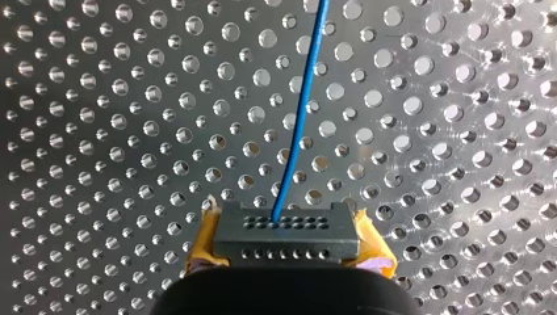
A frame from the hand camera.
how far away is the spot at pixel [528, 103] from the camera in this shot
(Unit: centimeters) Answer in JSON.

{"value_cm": 19.5}

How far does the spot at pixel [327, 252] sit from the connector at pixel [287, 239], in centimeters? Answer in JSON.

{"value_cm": 1.3}

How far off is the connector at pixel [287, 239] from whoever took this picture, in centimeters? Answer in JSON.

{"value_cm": 12.1}

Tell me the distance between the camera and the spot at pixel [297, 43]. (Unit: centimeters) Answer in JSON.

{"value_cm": 20.5}

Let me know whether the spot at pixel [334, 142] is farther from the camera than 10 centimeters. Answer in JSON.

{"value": true}

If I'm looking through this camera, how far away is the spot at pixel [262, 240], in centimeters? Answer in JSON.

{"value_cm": 12.1}

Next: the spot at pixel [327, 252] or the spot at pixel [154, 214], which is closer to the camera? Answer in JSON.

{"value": "spot at pixel [327, 252]"}

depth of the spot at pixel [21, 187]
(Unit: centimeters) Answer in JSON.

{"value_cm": 25.6}

